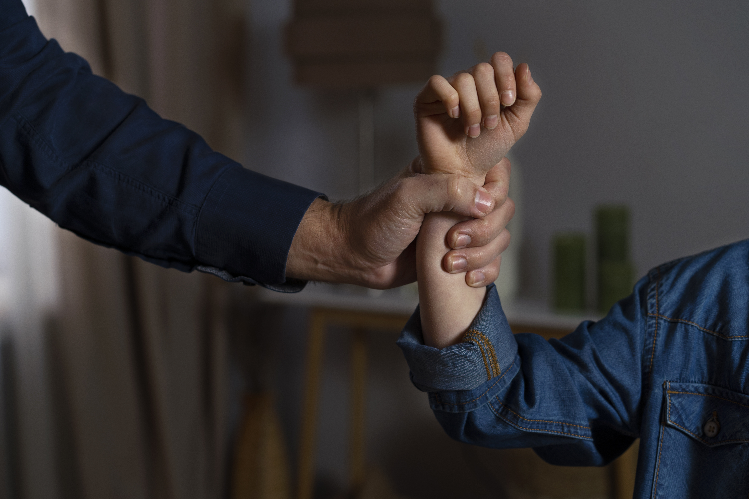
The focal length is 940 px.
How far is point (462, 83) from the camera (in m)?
0.823
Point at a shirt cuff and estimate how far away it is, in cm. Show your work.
Location: (251, 229)
Opposite edges: (239, 280), (263, 175)
Size in pixels = √((263 - 239)² + (280 - 175)²) = 108 px
Actual size ≈ 10.9 cm
Depth = focal length · actual size / size in pixels = 940 · 10.9 / 108 = 94.9 cm
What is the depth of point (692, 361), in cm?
87.7
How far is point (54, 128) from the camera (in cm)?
93.5
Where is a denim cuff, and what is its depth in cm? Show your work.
Location: (463, 356)
Opposite edges: (409, 366), (514, 338)
Size in pixels = √((514 - 409)² + (366 - 338)²) = 109 px
Actual size ≈ 10.1 cm
Depth = focal length · actual size / size in pixels = 940 · 10.1 / 109 = 87.1 cm
